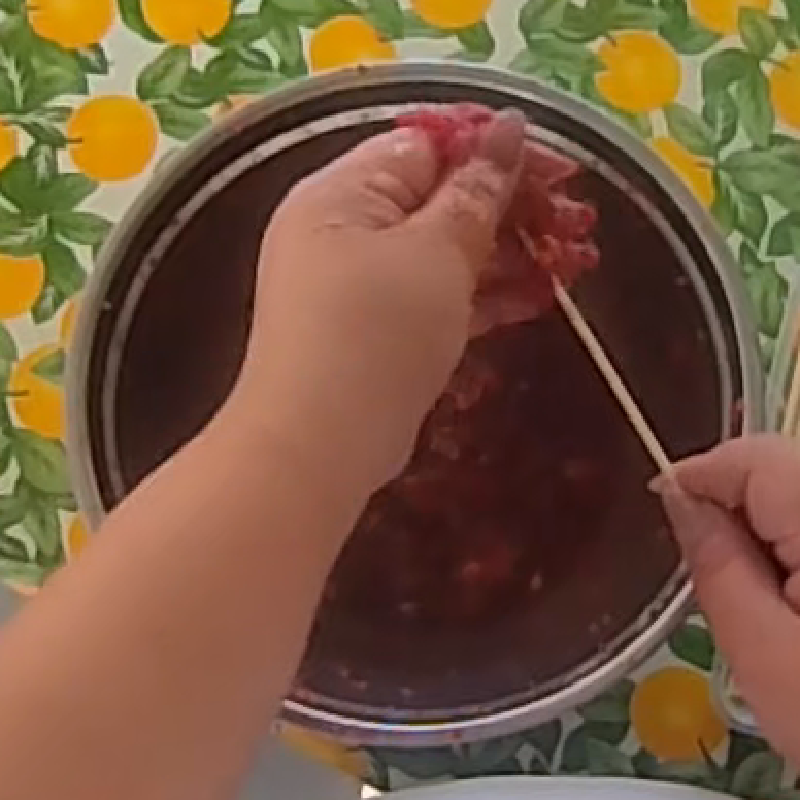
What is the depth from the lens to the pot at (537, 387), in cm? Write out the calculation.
Edges: (63, 395), (762, 395)
True size across the view ≈ 31.6 cm
Size in pixels = 762 − 63 = 699 px
Focal length ≈ 1320 px
Distance from the camera = focal length × true size ÷ size in pixels = 1320 × 31.6 ÷ 699 = 59.7 cm
